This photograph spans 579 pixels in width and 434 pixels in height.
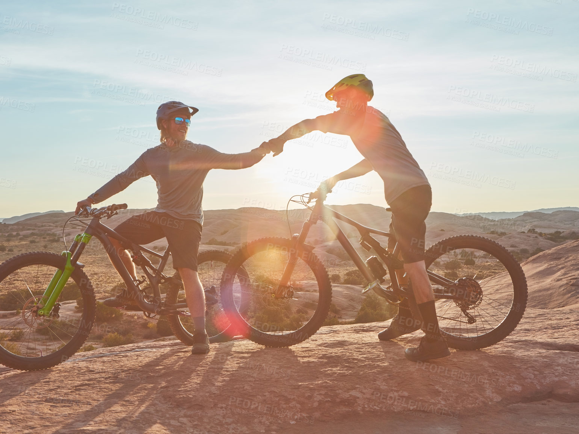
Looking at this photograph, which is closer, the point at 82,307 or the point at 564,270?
the point at 82,307

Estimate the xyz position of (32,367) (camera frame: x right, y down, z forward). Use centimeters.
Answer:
(-228, 134, 407)

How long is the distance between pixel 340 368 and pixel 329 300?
789mm

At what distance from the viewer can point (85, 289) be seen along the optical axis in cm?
434

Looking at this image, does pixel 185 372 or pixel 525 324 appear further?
pixel 525 324

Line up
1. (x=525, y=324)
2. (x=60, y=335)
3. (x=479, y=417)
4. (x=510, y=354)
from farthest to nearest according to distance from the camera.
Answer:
(x=60, y=335) > (x=525, y=324) > (x=510, y=354) > (x=479, y=417)

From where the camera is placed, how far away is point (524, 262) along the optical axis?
10287 millimetres

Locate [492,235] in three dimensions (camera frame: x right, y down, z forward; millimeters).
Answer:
(21661, 1981, 49216)

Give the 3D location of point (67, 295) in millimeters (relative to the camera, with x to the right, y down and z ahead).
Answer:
(-2906, 1026, 6003)

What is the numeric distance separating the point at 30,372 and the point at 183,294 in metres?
1.68

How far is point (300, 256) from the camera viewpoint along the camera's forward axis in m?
4.68

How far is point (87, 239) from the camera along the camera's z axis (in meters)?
4.34

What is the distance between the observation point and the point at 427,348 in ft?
13.3

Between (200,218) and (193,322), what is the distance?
1033 millimetres

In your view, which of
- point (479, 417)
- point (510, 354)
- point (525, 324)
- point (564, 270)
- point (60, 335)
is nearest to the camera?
point (479, 417)

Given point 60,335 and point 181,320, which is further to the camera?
point 60,335

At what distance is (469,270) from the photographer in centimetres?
494

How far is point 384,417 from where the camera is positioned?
11.2 feet

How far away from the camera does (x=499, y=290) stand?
193 inches

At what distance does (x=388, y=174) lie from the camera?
406cm

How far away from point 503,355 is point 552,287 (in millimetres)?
4334

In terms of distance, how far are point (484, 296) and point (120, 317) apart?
12461 mm

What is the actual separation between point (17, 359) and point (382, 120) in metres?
3.87
